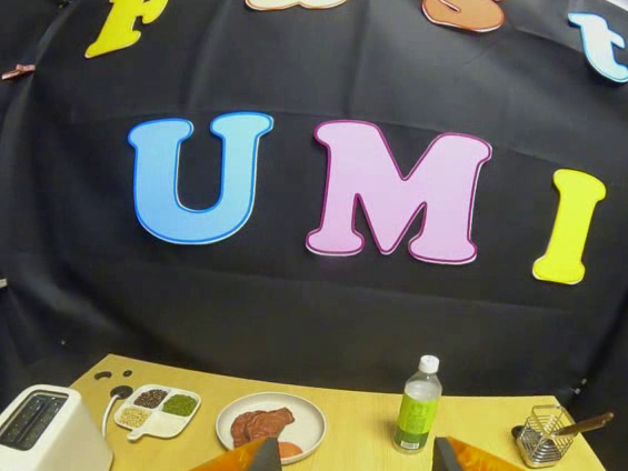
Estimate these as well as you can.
measured depth of the bottle near (418, 404) (millimeters)	492
which nearer the point at (171, 304) vs the point at (416, 423)	point at (416, 423)
range to the point at (394, 389) (millimeters)	773
camera range to the point at (352, 376) (millimeters)	779
distance camera to the point at (119, 364) (millimeters)	812
the point at (350, 154) distance from lens (millimeters)	712
the bottle near (418, 404) to the point at (350, 154) dist (millimeters)	542
real distance the point at (352, 376) to the point at (416, 423) (millimeters)	293
